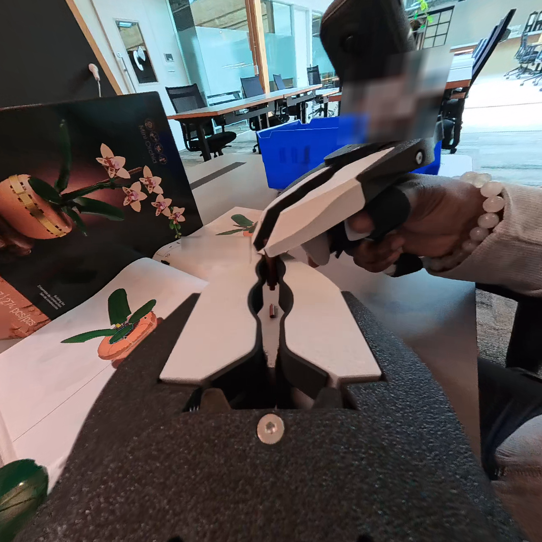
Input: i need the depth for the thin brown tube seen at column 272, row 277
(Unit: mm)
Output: That's 127 mm.
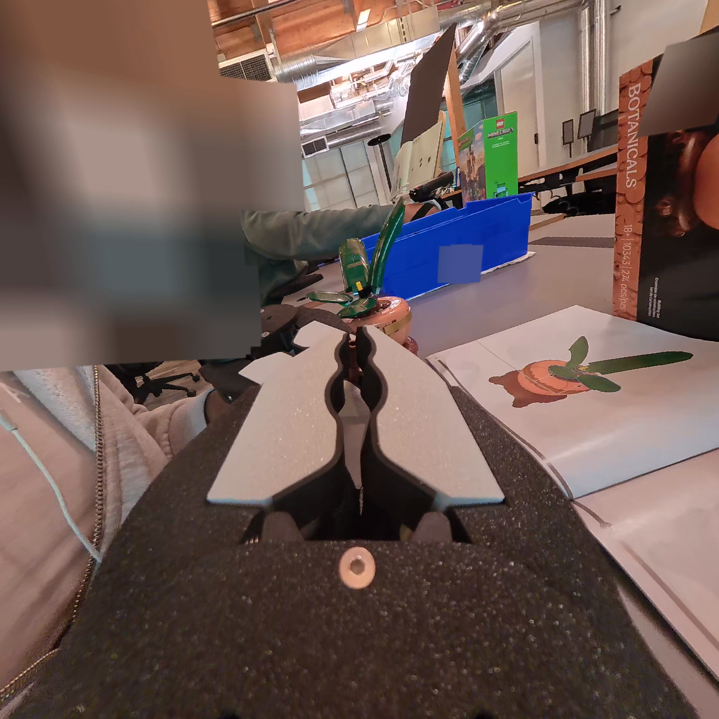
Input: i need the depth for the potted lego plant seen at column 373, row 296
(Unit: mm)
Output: That's 302 mm.
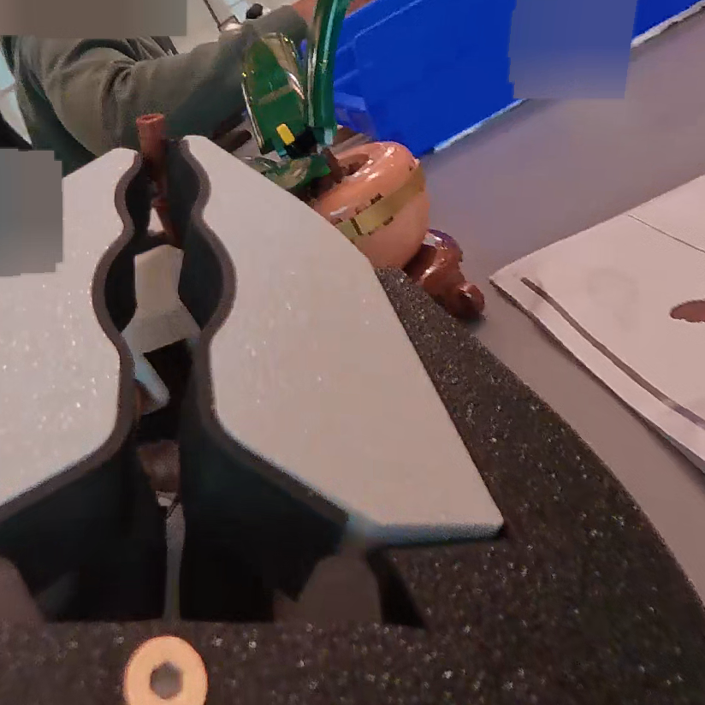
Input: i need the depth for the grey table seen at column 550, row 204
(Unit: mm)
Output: That's 360 mm.
